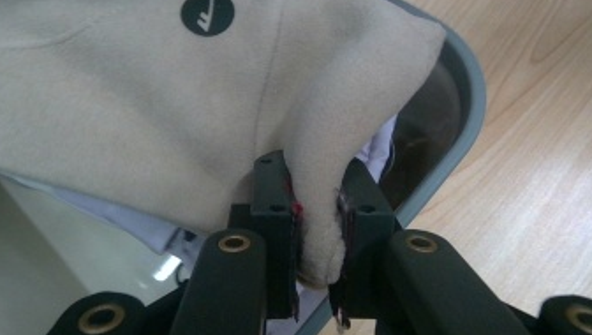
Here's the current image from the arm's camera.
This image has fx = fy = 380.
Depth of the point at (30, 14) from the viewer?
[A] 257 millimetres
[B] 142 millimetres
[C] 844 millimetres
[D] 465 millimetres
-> [B] 142 millimetres
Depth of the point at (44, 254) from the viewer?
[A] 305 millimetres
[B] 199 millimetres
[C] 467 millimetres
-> [B] 199 millimetres
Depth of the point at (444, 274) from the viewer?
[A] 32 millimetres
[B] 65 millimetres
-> [B] 65 millimetres
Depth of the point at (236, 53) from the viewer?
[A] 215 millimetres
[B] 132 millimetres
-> [B] 132 millimetres
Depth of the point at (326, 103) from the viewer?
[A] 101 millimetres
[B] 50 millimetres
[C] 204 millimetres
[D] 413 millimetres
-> [A] 101 millimetres
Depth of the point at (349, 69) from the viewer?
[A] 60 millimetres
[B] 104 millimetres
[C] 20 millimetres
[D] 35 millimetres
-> [B] 104 millimetres
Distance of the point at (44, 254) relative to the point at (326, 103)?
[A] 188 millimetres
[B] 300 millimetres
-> [A] 188 millimetres
